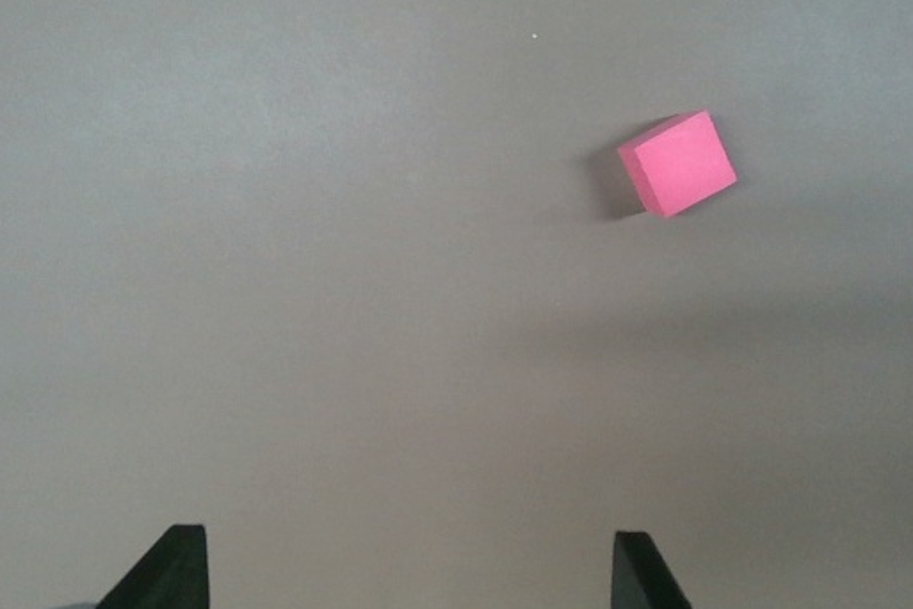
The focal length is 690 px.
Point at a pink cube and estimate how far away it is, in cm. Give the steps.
Pixel: (675, 162)
Opposite edges: (636, 185), (720, 143)
Size in pixels = √((720 − 636)² + (185 − 143)²) = 94 px
Actual size ≈ 6.7 cm
Distance = focal length × actual size / size in pixels = 690 × 6.7 / 94 = 49.2 cm
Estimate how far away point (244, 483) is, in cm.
64.5
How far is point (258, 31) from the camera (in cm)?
55.5
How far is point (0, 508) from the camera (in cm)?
65.9
